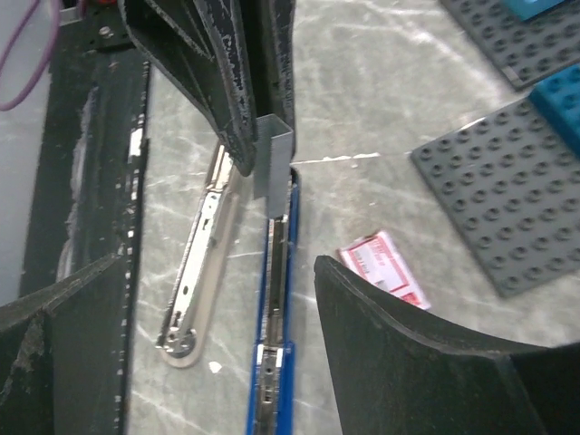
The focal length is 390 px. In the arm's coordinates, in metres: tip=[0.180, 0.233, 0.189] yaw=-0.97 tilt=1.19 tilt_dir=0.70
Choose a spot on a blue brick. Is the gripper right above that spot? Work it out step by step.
Blue brick: pixel (571, 101)
Spot straight below the gripper: (276, 303)
Offset right in the picture ≈ 0.218 m
Offset up in the picture ≈ 0.136 m
Picture right, in the arm's axes = (cos(yaw), sin(yaw)) = (cos(-0.97), sin(-0.97)) = (0.565, -0.825)
Picture up, in the arm's axes = (-sin(yaw), cos(yaw)) = (0.825, 0.565)
Move = offset right × picture right + offset up × picture up = 0.218 × (0.565, -0.825) + 0.136 × (0.825, 0.565) = (0.235, -0.103) m
New position = tip + move = (0.180, 0.233) + (0.235, -0.103) = (0.415, 0.130) m
Distance to move = √(0.235² + (-0.103)²) = 0.257 m
Lined up (within 0.02 m)? 0.257 ≥ 0.02, so no
